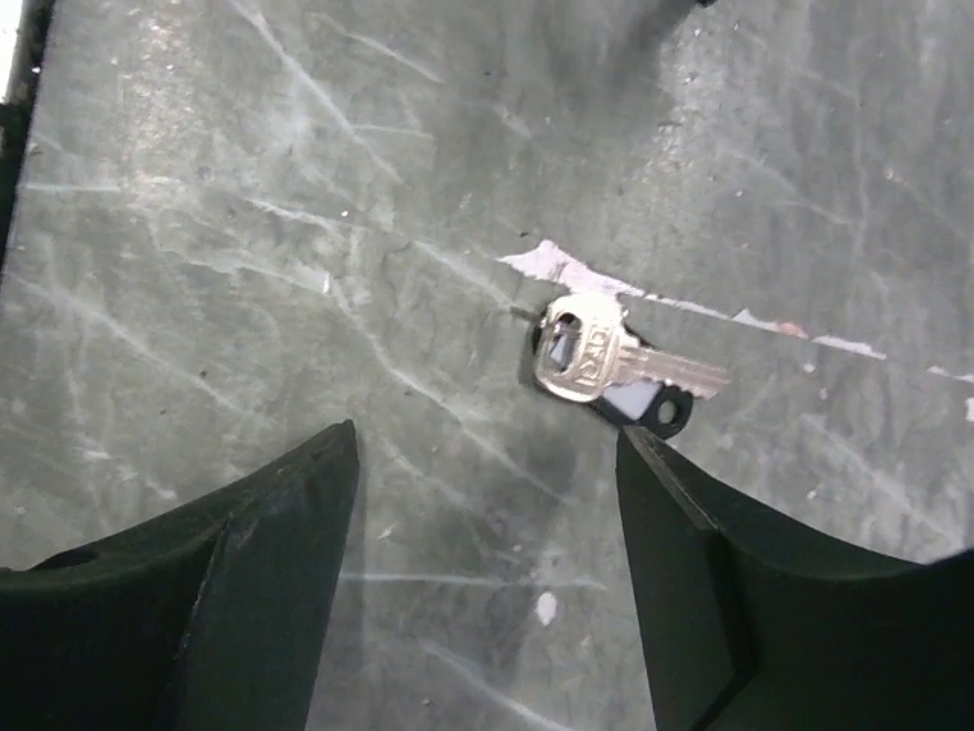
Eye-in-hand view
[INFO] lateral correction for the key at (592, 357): right
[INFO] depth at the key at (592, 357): 164 mm
